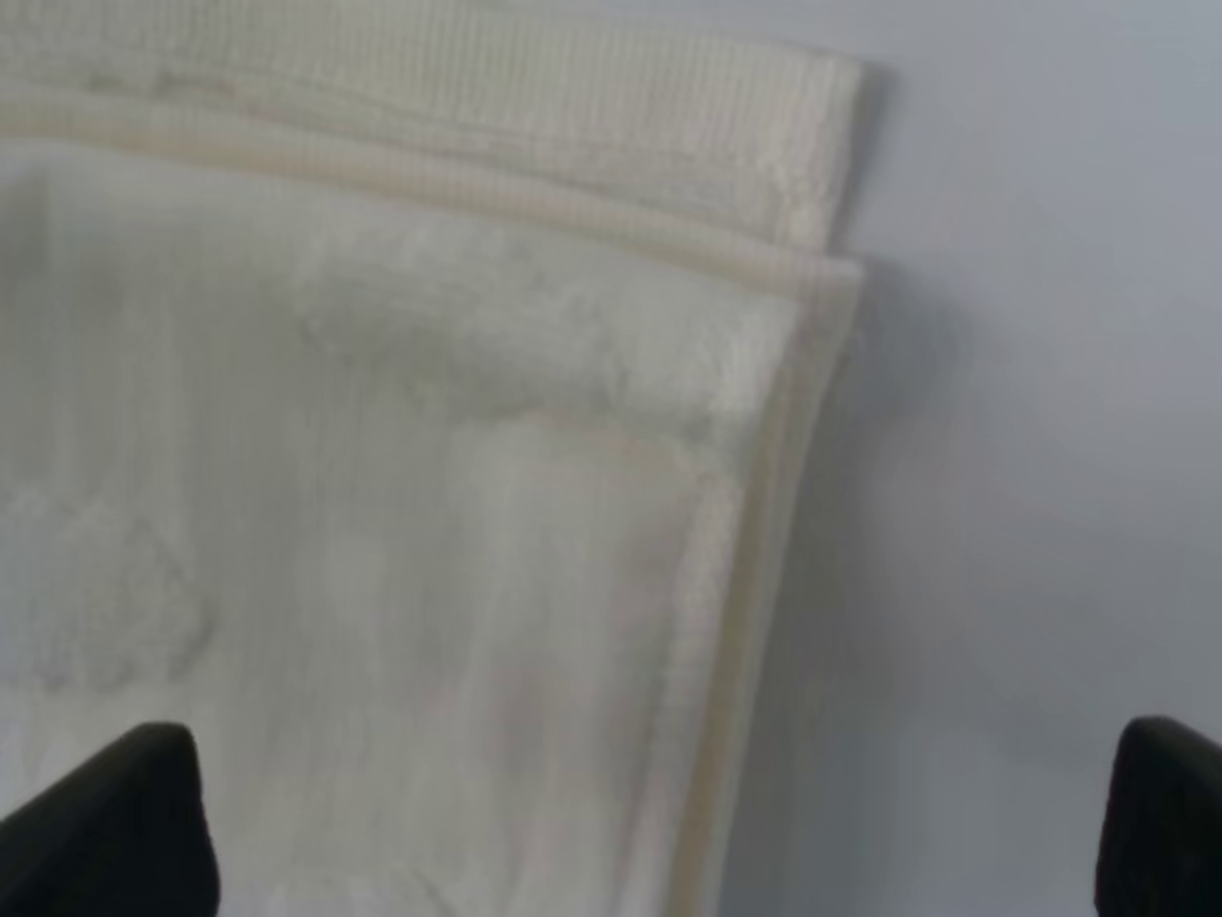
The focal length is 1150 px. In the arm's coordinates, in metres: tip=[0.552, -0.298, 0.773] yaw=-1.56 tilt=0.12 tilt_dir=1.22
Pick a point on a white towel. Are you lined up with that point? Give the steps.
White towel: pixel (440, 434)
Spot straight below the gripper: (672, 620)
Offset right in the picture ~ -0.031 m
Offset up in the picture ~ 0.022 m
Picture right, in the arm's axes = (cos(yaw), sin(yaw)) = (cos(-1.56), sin(-1.56)) = (0.011, -1.000)
Picture up, in the arm's axes = (-sin(yaw), cos(yaw)) = (1.000, 0.011)
Move = offset right * picture right + offset up * picture up = -0.031 * (0.011, -1.000) + 0.022 * (1.000, 0.011) = (0.022, 0.031) m
Target = tip + move = (0.552, -0.298) + (0.022, 0.031) = (0.574, -0.267) m
Distance to move = sqrt(0.022**2 + 0.031**2) = 0.038 m
Lined up (within 0.02 m)? 0.038 >= 0.02, so no
